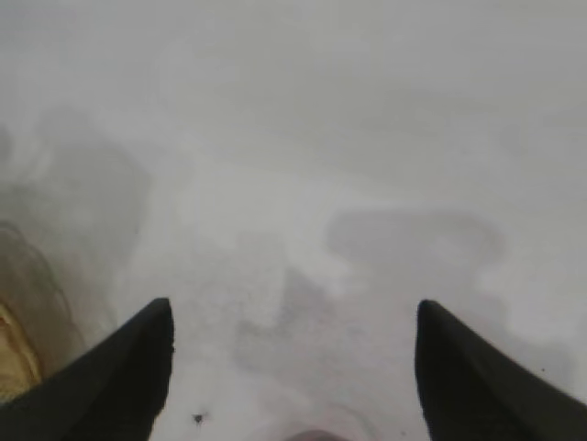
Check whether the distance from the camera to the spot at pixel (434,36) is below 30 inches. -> yep
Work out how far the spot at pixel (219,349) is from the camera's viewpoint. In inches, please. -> 11.0
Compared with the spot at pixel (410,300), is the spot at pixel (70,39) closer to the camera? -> nope
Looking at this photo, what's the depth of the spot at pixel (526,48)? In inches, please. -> 10.5
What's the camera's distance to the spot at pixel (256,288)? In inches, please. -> 11.1
